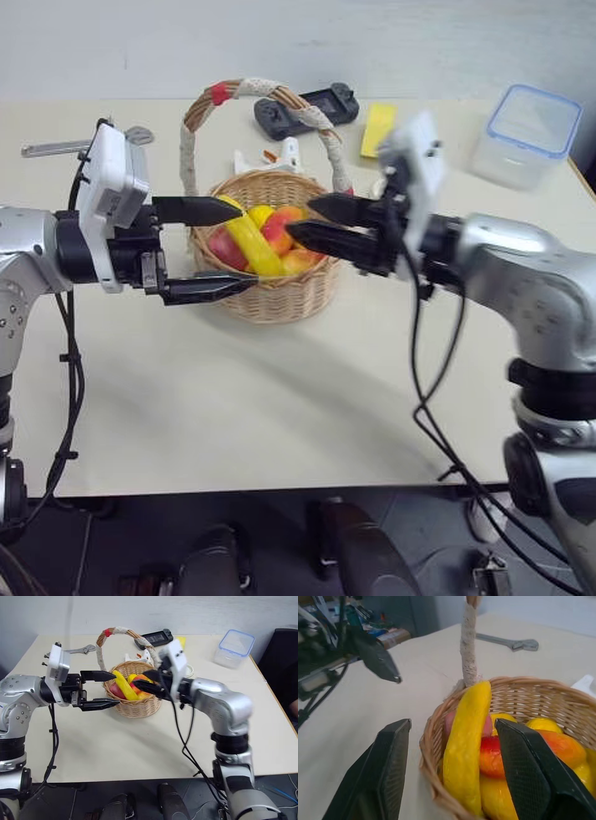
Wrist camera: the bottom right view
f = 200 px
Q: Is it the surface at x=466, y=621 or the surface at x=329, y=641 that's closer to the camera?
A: The surface at x=329, y=641.
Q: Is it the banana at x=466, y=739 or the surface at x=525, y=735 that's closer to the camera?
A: The surface at x=525, y=735.
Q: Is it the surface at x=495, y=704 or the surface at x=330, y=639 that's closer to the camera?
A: The surface at x=330, y=639.
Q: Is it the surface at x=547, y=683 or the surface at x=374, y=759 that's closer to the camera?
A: The surface at x=374, y=759.
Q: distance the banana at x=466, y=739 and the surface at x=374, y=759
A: 12 cm.
